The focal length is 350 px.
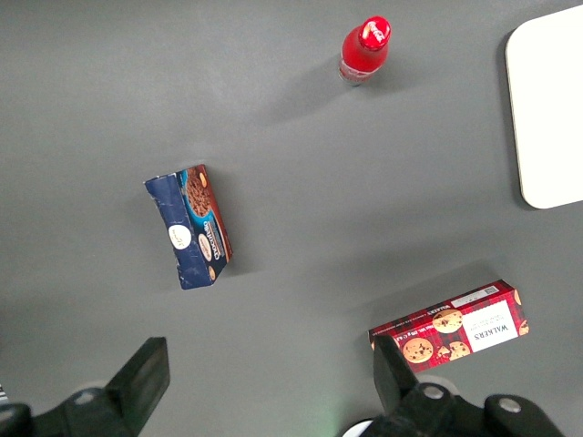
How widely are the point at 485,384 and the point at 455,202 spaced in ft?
1.052

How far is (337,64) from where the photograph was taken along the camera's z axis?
0.481 m

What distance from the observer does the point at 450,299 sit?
0.554 m

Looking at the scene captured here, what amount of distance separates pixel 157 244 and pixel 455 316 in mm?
462

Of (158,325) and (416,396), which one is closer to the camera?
(416,396)

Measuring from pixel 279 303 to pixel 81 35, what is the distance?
47.7 centimetres

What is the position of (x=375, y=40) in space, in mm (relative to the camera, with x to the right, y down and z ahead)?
(78, -175, 336)

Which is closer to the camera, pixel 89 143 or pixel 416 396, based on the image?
pixel 416 396

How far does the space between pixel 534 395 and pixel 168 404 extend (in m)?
0.628

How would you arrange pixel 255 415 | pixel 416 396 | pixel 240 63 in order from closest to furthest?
pixel 416 396, pixel 240 63, pixel 255 415

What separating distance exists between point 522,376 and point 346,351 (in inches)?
11.69

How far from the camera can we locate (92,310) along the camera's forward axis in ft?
1.884

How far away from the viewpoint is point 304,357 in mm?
590

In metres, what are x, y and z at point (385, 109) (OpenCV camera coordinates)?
(0.129, -0.159, 0.495)

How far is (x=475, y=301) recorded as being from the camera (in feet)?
1.714

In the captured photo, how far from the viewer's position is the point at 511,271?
1.792 feet

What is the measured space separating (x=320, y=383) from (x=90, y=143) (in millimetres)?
526

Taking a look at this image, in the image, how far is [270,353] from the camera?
590mm

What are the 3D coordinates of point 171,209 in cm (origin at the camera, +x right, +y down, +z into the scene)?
(-13.7, -1.5, 39.4)

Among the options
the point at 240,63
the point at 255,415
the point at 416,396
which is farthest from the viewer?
the point at 255,415

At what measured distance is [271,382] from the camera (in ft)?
1.978

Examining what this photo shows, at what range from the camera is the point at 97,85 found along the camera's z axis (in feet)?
1.613
